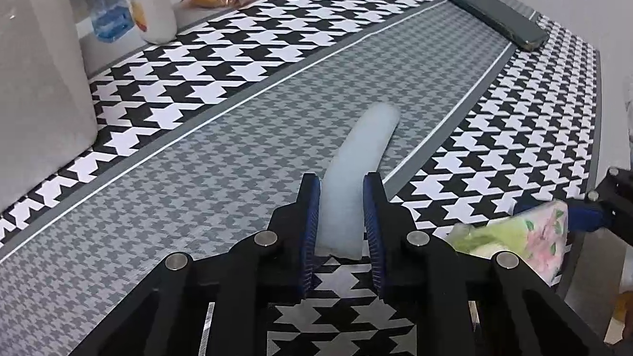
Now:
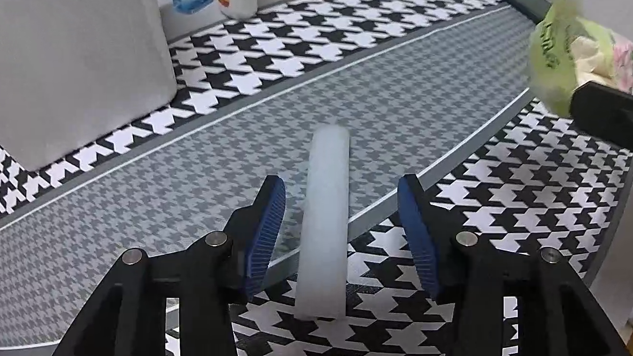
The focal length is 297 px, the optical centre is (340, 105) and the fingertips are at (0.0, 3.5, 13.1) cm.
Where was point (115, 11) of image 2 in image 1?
[22, 55]
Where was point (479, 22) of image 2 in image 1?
[414, 21]
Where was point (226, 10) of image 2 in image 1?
[145, 35]
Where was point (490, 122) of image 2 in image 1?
[451, 114]
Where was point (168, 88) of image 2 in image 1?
[86, 132]
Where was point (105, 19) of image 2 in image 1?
[13, 66]
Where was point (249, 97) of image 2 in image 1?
[172, 132]
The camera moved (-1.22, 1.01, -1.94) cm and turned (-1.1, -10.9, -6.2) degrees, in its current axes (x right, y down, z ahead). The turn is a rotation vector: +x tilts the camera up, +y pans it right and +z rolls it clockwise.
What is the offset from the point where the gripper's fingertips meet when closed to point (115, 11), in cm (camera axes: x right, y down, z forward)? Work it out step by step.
In image 1: (22, 55)
Lens distortion: too large to triangulate
Estimated depth ≈ 13.2 cm
Right of the camera ≈ -13.4 cm
Down from the camera ≈ -5.6 cm
From the fingertips = (right, down, depth) - fingertips = (-13.4, -5.6, 13.2) - (0.0, 3.5, 13.1) = (-13.4, -9.1, 0.1) cm
Between the fingers? no
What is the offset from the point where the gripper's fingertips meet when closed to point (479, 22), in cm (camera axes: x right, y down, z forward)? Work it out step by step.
In image 1: (414, 21)
Lens distortion: too large to triangulate
Estimated depth ≈ 29.7 cm
Right of the camera ≈ 15.6 cm
Down from the camera ≈ -9.3 cm
From the fingertips = (right, down, depth) - fingertips = (15.6, -9.3, 29.7) - (0.0, 3.5, 13.1) = (15.6, -12.8, 16.6) cm
Between the fingers? no
